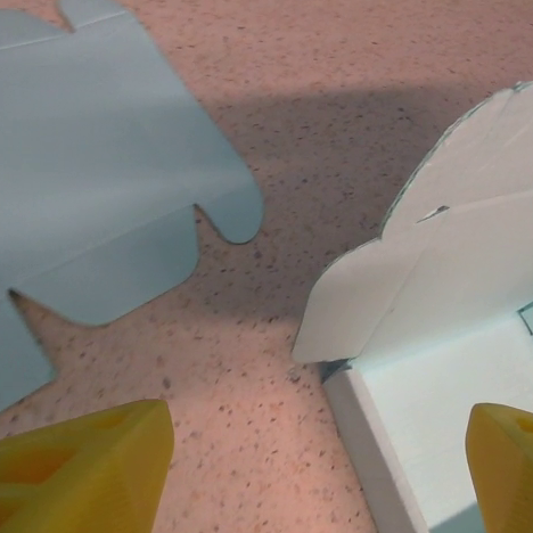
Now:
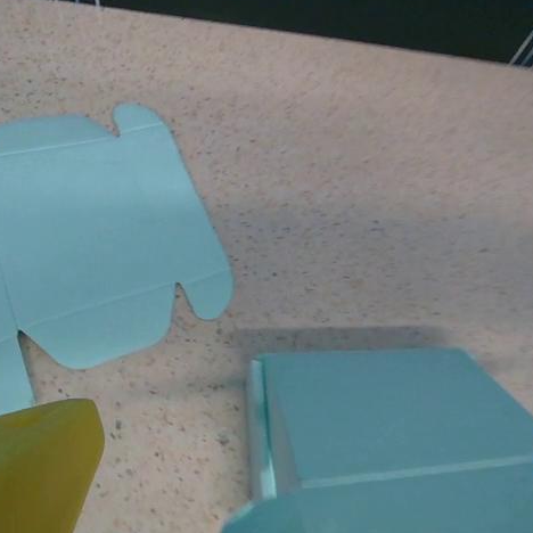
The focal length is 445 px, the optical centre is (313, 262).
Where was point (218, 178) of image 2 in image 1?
[210, 75]
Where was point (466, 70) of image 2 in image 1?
out of view
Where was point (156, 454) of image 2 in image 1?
[221, 409]
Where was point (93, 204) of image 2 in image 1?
[64, 121]
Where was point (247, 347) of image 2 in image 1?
[295, 268]
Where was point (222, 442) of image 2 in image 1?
[294, 380]
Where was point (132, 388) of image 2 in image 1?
[172, 337]
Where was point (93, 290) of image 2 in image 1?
[93, 227]
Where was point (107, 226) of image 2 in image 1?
[89, 146]
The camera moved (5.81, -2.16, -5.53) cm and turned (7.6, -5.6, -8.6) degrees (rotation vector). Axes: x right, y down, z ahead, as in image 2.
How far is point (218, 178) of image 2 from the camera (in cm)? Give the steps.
In image 1: (210, 75)
Lens distortion: small
Without the rotation = (210, 75) rotated by (-7.6, 5.6, 8.6) degrees = (281, 134)
Shift in x = 281 - 218 = 63 px
Pixels from centre = 281 - 313 = -32 px
Depth = (focal length * move right - pixels from centre * move ahead) / shift = (445 * 5.81 - (-32) * (-5.53)) / 63 = (2585.45 - 176.96) / 63 = 2408.49 / 63 = 38.2 cm
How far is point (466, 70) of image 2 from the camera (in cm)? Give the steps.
In image 1: out of view, so can't triangulate
Estimated depth ≈ 55.5 cm
